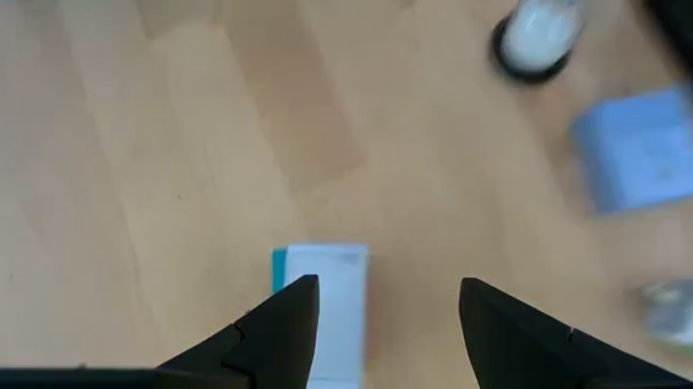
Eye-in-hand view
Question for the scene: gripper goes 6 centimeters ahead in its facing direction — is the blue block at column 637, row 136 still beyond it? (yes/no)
yes
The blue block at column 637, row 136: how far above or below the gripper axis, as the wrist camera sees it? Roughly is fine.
Should be 3 centimeters up.
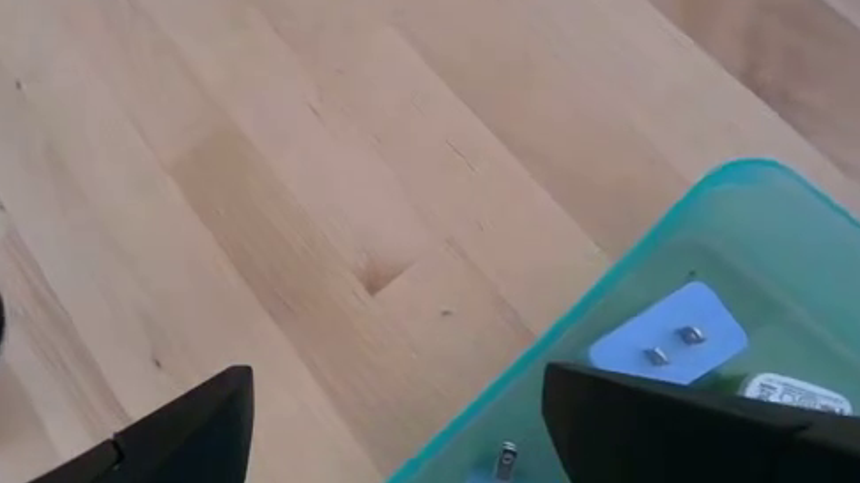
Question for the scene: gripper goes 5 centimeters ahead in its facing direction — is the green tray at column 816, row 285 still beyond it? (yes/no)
yes
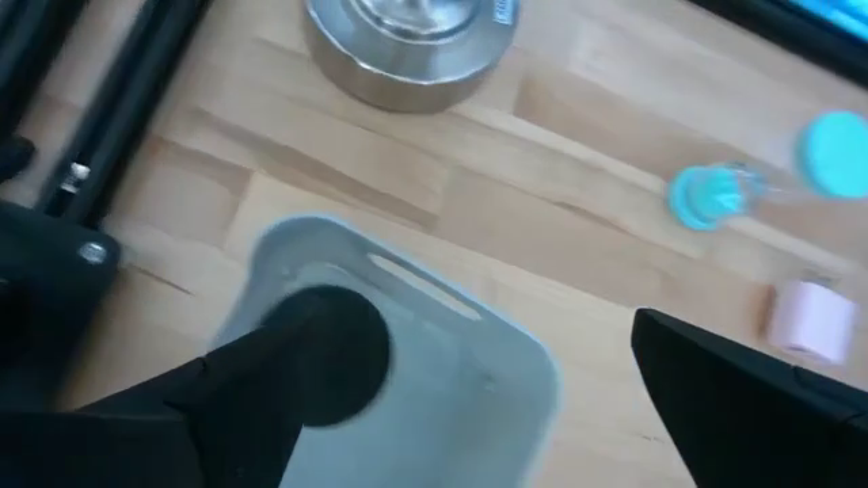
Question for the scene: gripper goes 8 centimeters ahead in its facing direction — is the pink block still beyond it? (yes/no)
yes
